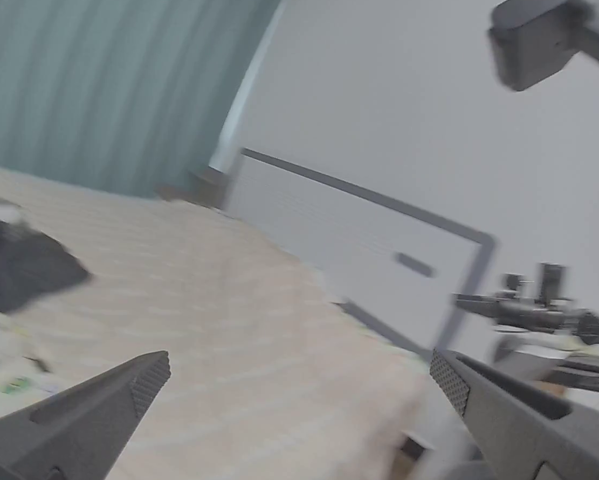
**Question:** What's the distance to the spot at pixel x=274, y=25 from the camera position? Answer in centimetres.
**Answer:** About 169.3 centimetres from the camera.

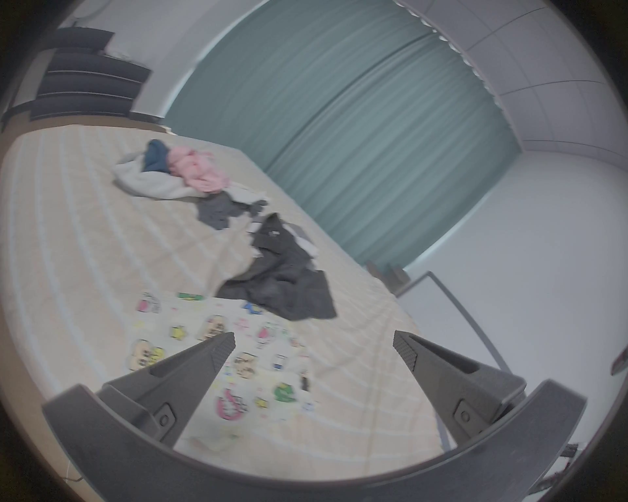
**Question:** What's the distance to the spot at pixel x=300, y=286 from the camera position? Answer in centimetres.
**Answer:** About 46.0 centimetres from the camera.

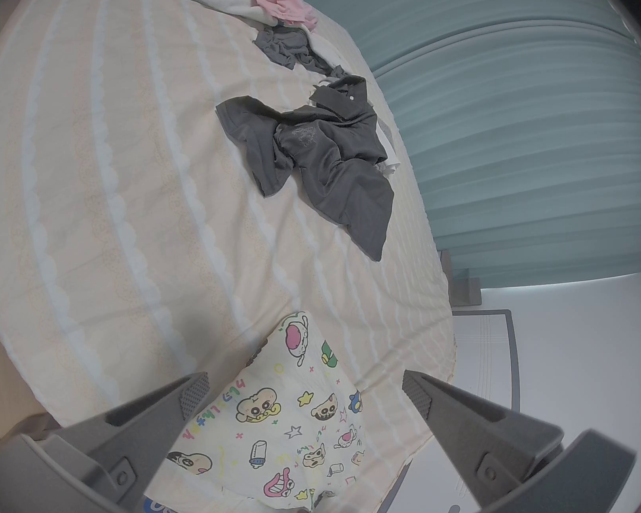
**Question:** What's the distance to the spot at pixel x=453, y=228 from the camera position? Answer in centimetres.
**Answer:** About 135.8 centimetres from the camera.

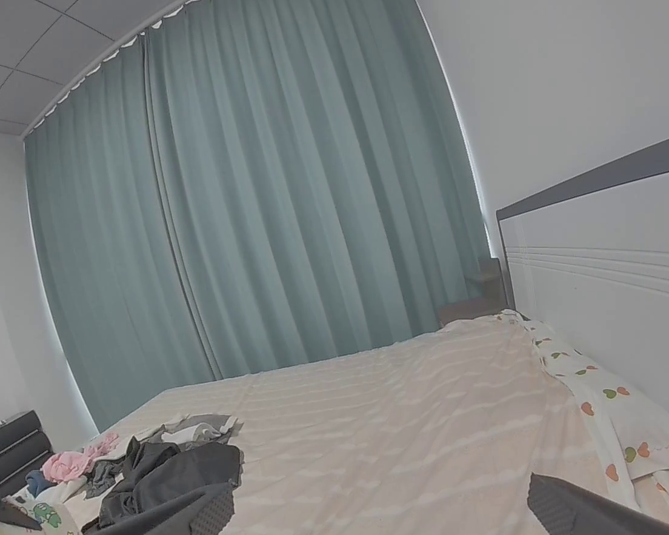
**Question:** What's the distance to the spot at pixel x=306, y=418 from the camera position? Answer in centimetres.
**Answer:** About 85.0 centimetres from the camera.

